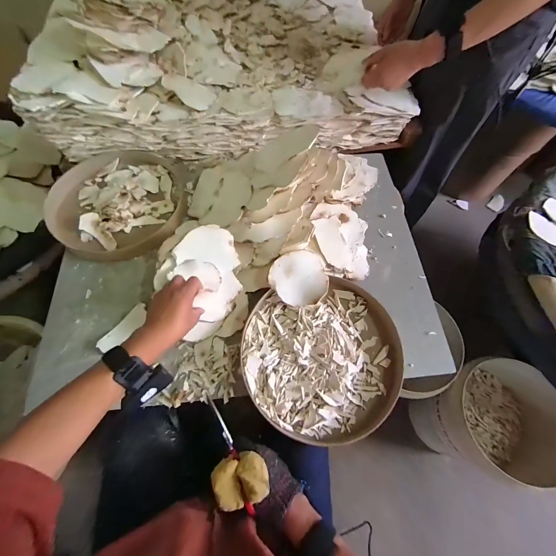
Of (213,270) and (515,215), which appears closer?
(213,270)

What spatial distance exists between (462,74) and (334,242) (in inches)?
19.36

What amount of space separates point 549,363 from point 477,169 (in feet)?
3.146

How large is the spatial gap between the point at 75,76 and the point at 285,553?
97.9 cm

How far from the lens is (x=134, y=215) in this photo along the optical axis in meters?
0.639

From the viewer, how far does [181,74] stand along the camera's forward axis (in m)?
0.670

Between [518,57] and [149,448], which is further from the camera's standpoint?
[518,57]

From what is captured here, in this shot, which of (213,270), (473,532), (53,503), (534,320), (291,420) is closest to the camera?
(53,503)

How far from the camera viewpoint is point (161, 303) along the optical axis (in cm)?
42.1

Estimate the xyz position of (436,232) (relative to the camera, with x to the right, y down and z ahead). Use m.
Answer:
(0.781, -0.224, 1.328)

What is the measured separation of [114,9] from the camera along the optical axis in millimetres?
569

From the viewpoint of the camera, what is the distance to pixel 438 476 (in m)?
0.879

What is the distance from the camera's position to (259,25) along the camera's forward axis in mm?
811

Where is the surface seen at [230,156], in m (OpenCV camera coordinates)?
(-0.131, -0.336, 0.747)

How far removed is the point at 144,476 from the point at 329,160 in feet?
2.333

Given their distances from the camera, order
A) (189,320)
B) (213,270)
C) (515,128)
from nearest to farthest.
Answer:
1. (189,320)
2. (213,270)
3. (515,128)

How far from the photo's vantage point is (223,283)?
53.9 cm

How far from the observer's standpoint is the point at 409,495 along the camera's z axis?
0.921 meters

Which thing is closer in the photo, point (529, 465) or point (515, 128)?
point (529, 465)

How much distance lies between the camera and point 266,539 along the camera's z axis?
370 millimetres

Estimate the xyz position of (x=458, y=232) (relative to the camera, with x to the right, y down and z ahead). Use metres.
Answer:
(0.838, -0.210, 1.254)

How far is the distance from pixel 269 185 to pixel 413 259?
14.67 inches

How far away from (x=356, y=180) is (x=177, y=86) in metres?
0.483
